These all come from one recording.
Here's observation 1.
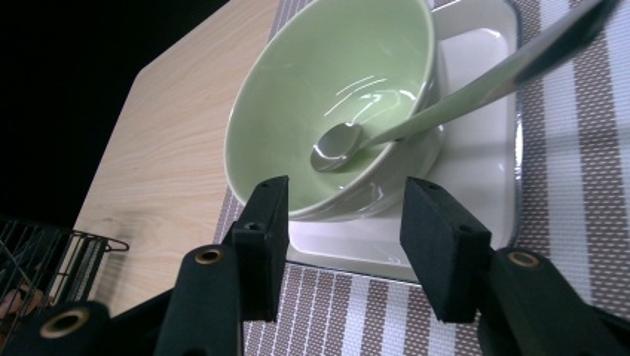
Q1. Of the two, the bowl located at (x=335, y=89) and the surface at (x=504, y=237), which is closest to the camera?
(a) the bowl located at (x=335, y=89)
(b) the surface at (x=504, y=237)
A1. b

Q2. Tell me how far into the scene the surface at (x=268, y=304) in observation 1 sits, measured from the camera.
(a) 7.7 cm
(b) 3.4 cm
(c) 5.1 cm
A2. a

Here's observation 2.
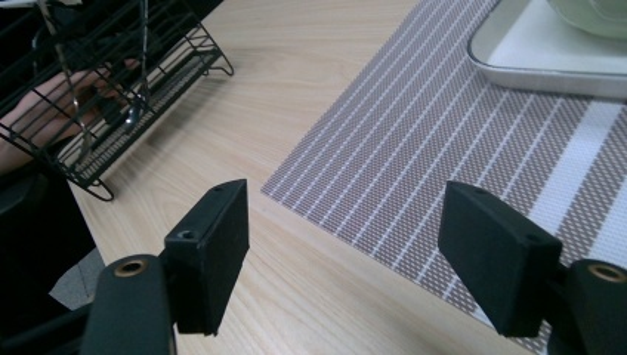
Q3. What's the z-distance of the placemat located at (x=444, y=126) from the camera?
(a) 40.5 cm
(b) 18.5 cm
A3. b

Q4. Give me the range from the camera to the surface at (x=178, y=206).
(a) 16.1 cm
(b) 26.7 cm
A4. b

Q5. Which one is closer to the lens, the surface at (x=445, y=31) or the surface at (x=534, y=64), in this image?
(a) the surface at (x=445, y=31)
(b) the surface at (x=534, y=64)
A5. b

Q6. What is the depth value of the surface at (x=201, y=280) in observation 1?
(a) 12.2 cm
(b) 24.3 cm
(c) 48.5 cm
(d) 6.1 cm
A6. d

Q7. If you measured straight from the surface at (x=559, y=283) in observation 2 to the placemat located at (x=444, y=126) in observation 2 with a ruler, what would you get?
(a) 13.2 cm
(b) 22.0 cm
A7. a

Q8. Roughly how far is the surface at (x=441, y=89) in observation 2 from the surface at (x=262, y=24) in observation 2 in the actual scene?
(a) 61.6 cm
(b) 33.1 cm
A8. b

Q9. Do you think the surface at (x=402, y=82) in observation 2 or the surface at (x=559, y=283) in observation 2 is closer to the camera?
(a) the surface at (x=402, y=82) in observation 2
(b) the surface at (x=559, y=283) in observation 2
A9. b

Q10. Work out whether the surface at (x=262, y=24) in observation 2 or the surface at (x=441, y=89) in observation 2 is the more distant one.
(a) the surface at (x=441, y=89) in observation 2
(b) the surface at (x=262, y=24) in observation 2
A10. b

